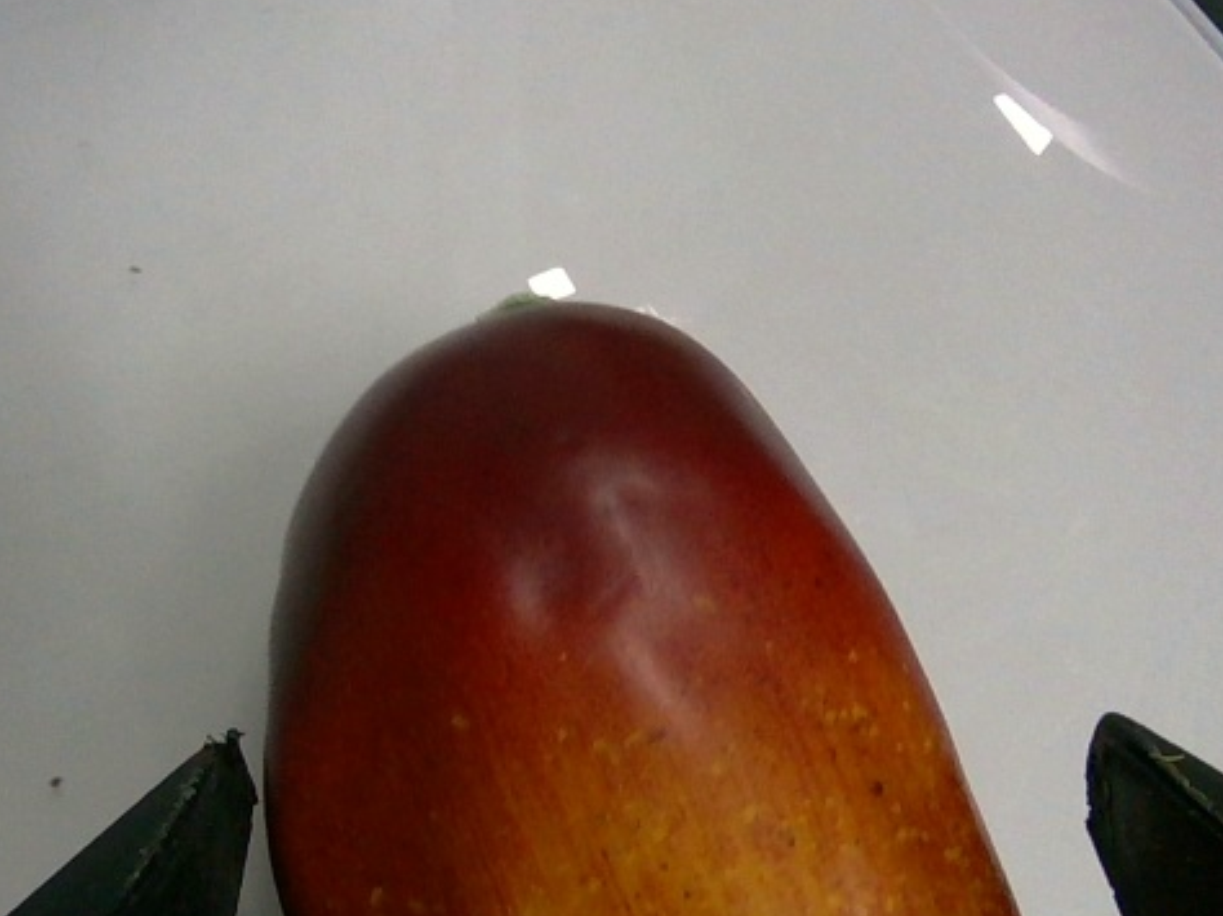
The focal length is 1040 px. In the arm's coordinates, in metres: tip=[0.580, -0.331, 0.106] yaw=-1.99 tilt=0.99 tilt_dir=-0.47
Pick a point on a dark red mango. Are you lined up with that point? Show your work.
Dark red mango: at (651, 757)
Spot straight below the gripper: (663, 754)
Gap right in the picture ≈ -0.005 m
Gap up in the picture ≈ -0.007 m
Picture right, in the arm's axes = (cos(yaw), sin(yaw)) = (cos(-1.99), sin(-1.99)) = (-0.407, -0.913)
Picture up, in the arm's axes = (-sin(yaw), cos(yaw)) = (0.913, -0.407)
Move = gap right * picture right + gap up * picture up = -0.005 * (-0.407, -0.913) + (-0.007) * (0.913, -0.407) = (-0.004, 0.007) m
Target = tip + move = (0.580, -0.331) + (-0.004, 0.007) = (0.576, -0.324) m
Distance to move = sqrt((-0.004)^2 + 0.007^2) = 0.008 m
Lined up (within 0.02 m)? 0.008 < 0.02, so yes
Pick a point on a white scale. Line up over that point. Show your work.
White scale: at (34, 264)
Spot straight below the gripper: (663, 754)
Gap right in the picture ≈ -0.089 m
Gap up in the picture ≈ 0.083 m
Picture right, in the arm's axes = (cos(yaw), sin(yaw)) = (cos(-1.99), sin(-1.99)) = (-0.407, -0.913)
Picture up, in the arm's axes = (-sin(yaw), cos(yaw)) = (0.913, -0.407)
Move = gap right * picture right + gap up * picture up = -0.089 * (-0.407, -0.913) + 0.083 * (0.913, -0.407) = (0.112, 0.047) m
Target = tip + move = (0.580, -0.331) + (0.112, 0.047) = (0.692, -0.284) m
Distance to move = sqrt(0.112^2 + 0.047^2) = 0.121 m
Lined up already (within 0.02 m)? 0.121 >= 0.02, so no
